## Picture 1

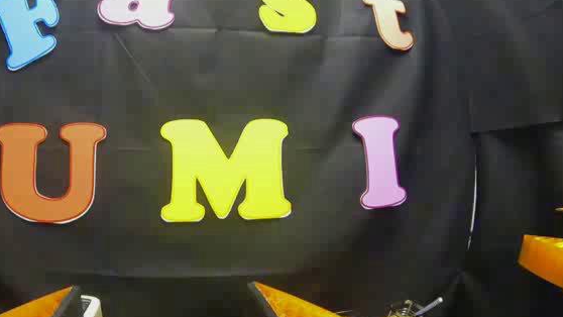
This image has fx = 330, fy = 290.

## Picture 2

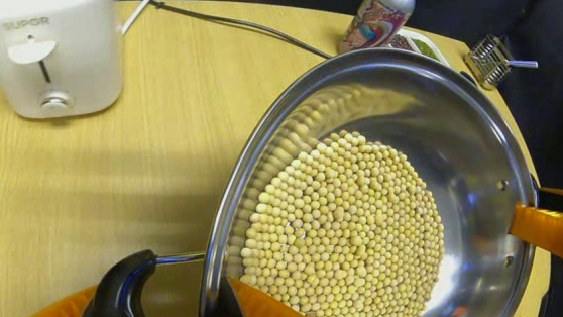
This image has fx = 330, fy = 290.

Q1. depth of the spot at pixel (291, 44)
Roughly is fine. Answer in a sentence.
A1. The distance from the camera to the spot at pixel (291, 44) is 44 centimetres.

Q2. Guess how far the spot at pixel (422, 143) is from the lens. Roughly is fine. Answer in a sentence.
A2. Relative to the camera, the spot at pixel (422, 143) sits at a depth of 23 centimetres.

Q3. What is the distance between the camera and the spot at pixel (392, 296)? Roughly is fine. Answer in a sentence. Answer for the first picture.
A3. The range from the camera to the spot at pixel (392, 296) is 89 centimetres.

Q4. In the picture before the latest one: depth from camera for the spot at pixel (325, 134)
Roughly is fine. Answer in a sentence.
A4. In camera coordinates, the spot at pixel (325, 134) has a depth of 81 centimetres.

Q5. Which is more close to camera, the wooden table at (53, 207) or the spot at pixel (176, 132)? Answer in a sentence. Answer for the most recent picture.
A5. Of the wooden table at (53, 207) and the spot at pixel (176, 132), the one in front from the camera's view is the wooden table at (53, 207).

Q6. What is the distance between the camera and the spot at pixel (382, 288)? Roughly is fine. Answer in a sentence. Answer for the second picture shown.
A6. The spot at pixel (382, 288) lies at roughly 20 centimetres from the camera.

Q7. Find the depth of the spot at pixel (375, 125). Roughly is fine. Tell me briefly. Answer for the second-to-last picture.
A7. The depth of the spot at pixel (375, 125) is 87 centimetres.

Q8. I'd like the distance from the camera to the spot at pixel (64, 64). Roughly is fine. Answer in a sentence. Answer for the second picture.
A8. The camera sees the spot at pixel (64, 64) at a depth of 21 centimetres.

